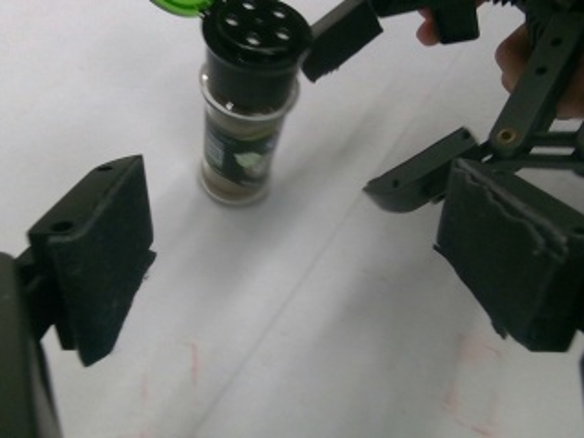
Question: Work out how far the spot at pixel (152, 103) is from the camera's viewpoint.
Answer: 24.6 cm

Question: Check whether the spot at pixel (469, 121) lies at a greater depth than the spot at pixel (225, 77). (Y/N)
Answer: Y

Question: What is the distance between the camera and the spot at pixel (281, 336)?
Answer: 19.7 cm

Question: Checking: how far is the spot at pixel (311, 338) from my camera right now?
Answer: 20.0 cm

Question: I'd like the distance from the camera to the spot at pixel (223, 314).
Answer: 19.6 cm

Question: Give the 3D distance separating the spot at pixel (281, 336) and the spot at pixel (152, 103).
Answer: 16.4 cm

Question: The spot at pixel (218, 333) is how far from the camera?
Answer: 19.2 cm

